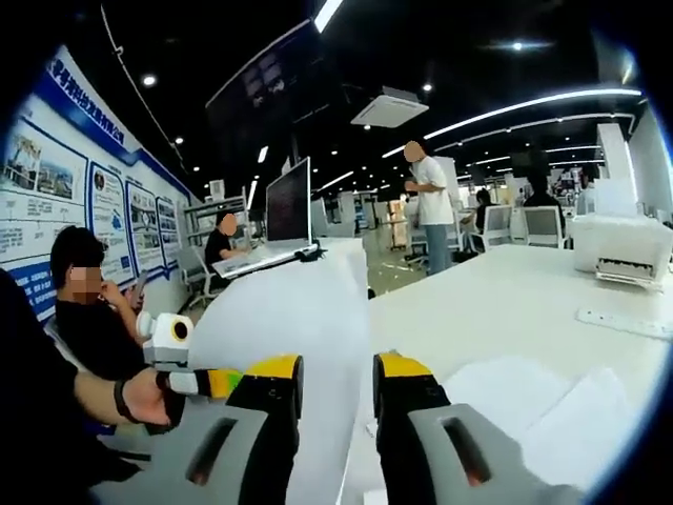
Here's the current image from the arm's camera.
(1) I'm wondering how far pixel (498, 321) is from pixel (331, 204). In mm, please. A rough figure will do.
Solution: They're about 5225 millimetres apart.
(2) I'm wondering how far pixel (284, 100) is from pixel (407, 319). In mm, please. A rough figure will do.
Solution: They're about 674 millimetres apart.
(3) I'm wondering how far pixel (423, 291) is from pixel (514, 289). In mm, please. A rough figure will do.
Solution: They're about 238 millimetres apart.
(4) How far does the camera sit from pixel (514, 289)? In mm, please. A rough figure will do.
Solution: Somewhere near 390 millimetres.
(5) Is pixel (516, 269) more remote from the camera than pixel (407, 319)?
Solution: Yes.
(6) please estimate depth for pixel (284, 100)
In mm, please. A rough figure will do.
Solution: Looks like 536 millimetres.
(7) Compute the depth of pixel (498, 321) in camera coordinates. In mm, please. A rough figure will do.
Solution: Roughly 297 millimetres.
